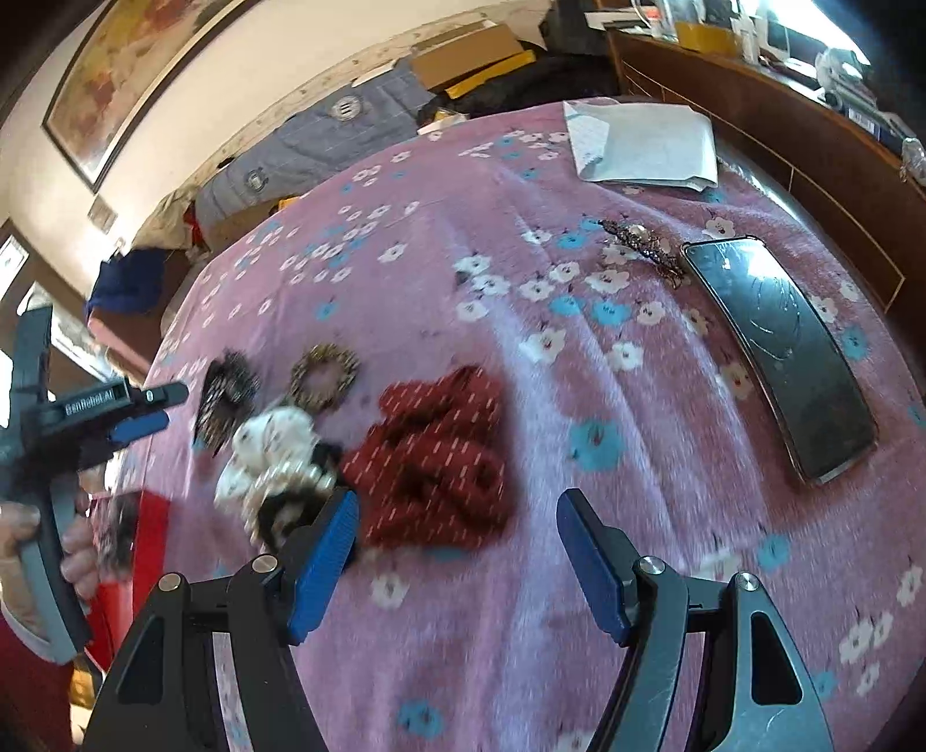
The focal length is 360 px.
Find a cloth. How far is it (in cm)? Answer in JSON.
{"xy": [426, 474], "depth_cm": 15.0}
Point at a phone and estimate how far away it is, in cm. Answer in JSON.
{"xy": [734, 267], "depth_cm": 15.8}
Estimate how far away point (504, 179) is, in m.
0.292
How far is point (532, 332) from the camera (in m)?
0.199
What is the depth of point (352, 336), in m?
0.257
